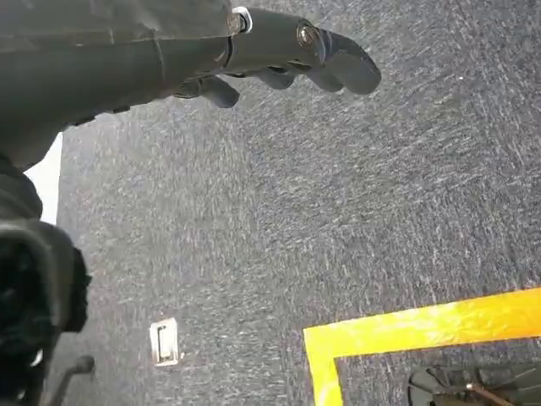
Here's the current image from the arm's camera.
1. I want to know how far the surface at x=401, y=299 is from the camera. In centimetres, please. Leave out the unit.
50
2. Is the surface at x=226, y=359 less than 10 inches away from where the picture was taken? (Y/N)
N
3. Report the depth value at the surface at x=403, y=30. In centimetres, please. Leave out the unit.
57
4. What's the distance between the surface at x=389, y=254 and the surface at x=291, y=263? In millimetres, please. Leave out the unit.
182
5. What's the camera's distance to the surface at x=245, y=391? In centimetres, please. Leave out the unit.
67
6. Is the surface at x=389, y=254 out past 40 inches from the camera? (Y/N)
N
